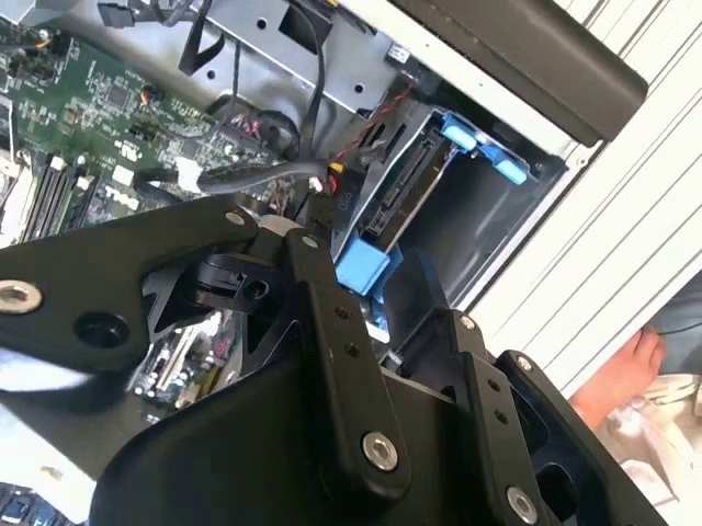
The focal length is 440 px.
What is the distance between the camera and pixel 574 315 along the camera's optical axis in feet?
1.45

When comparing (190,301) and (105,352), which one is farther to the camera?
(190,301)

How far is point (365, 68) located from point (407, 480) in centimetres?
22.4

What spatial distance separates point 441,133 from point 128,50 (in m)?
0.24

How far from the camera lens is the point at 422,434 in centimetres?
8.1

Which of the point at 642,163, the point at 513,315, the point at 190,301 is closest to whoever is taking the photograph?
the point at 190,301

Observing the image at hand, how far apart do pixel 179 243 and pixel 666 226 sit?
1.507 ft

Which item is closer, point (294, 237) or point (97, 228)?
point (97, 228)

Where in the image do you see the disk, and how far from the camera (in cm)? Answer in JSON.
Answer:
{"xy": [399, 209], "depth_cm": 22.1}

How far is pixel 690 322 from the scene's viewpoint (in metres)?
0.66

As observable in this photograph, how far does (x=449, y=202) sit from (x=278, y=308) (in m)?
0.21

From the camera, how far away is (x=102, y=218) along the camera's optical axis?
0.34 meters

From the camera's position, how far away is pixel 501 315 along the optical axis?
435mm

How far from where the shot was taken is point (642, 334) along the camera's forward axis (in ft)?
1.99

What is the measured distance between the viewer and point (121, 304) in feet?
0.23

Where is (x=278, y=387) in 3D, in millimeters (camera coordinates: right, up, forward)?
(-12, -22, 75)

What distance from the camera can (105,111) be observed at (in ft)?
1.02

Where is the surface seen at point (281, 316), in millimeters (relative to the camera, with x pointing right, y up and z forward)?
(-16, -13, 103)
